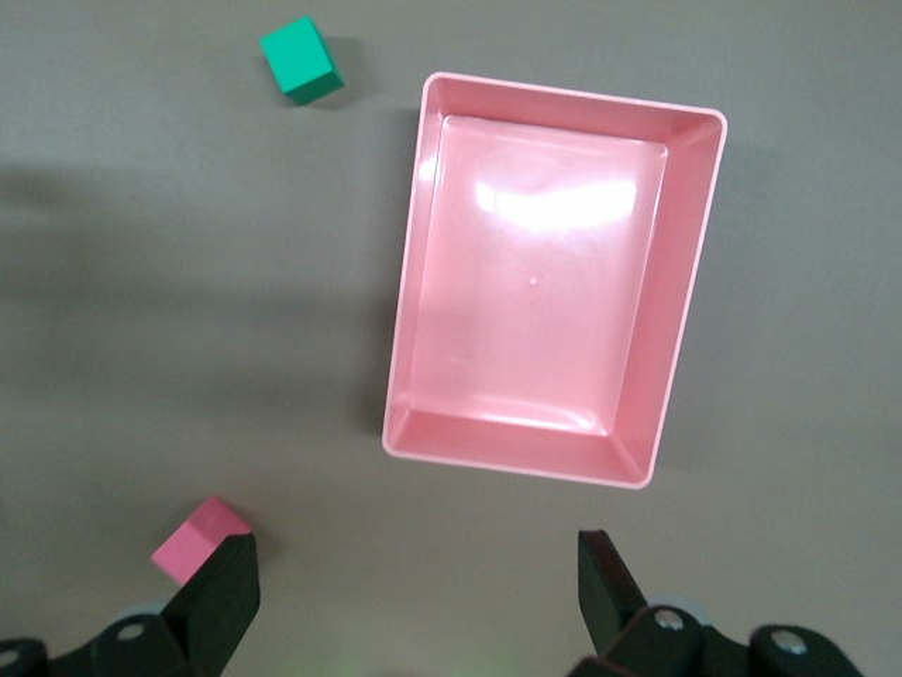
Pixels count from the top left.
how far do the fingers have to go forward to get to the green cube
34.2 centimetres

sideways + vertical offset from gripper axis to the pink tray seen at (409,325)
2.8 centimetres left, 3.4 centimetres up

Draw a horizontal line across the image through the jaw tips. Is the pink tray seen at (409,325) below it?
no

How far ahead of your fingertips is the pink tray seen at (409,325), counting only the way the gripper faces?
35.6 centimetres

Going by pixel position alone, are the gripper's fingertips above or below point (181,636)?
above

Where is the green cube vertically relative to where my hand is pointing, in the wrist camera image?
26.7 centimetres up

